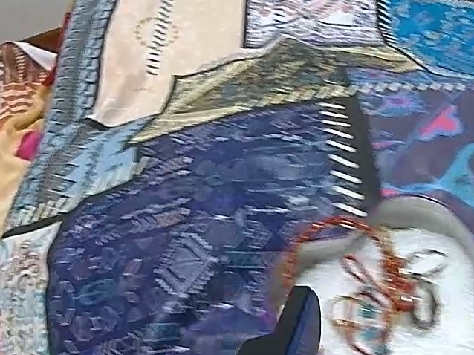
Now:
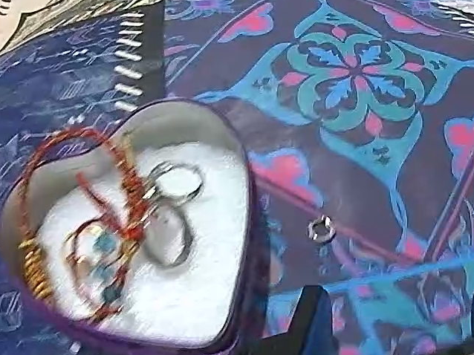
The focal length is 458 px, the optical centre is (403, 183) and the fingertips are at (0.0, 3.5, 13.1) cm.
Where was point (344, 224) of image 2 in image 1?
out of view
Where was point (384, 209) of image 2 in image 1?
out of view
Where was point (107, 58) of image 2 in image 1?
[320, 146]
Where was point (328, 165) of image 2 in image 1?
out of view
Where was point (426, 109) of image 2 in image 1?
out of view
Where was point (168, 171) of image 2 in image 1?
[420, 256]
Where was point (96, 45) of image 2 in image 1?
[306, 132]
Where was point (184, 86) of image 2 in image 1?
[396, 177]
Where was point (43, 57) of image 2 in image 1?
[251, 137]
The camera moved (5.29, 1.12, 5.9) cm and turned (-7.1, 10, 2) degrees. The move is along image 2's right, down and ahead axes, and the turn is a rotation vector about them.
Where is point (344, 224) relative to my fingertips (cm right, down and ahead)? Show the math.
Match in image 1: out of view, so can't triangulate
Estimated depth ≈ 18.6 cm
Right of the camera = (x - centre x) × depth / focal length = (344 - 403) × 18.6 / 458 = -2.4 cm
Down from the camera = (y - centre y) × depth / focal length = (224 - 183) × 18.6 / 458 = 1.7 cm
From the fingertips = (right, down, depth) - fingertips = (-2.4, 1.7, 18.6) - (0.0, 3.5, 13.1) = (-2.4, -1.8, 5.5) cm
If I closed now, would that point be between the fingertips? no
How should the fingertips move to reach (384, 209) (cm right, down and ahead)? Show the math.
Match in image 1: out of view, so can't triangulate
Estimated depth ≈ 19.4 cm
Right of the camera = (x - centre x) × depth / focal length = (384 - 403) × 19.4 / 458 = -0.8 cm
Down from the camera = (y - centre y) × depth / focal length = (209 - 183) × 19.4 / 458 = 1.1 cm
From the fingertips = (right, down, depth) - fingertips = (-0.8, 1.1, 19.4) - (0.0, 3.5, 13.1) = (-0.8, -2.4, 6.3) cm
If I closed now, would that point be between the fingertips? no
